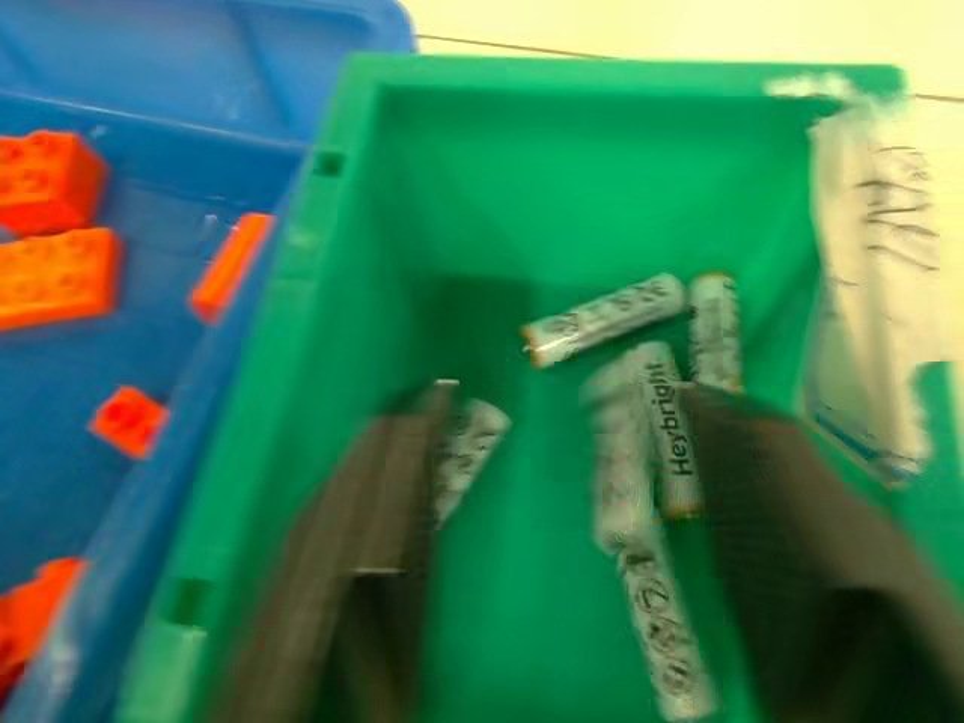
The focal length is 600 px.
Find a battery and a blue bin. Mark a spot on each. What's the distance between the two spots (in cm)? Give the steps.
Battery: pixel (654, 300), depth ≈ 18.2 cm
Blue bin: pixel (229, 79), depth ≈ 20.4 cm
Difference in the image plane ≈ 16.1 cm
Depth difference = 20.4 − 18.2 = 2.2 cm
Total distance = √(difference in the image plane² + depth difference²) = √(16.1² + 2.2²) = 16.2 cm
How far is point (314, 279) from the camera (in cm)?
11.5
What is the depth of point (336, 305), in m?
0.124
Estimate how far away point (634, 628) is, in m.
0.154
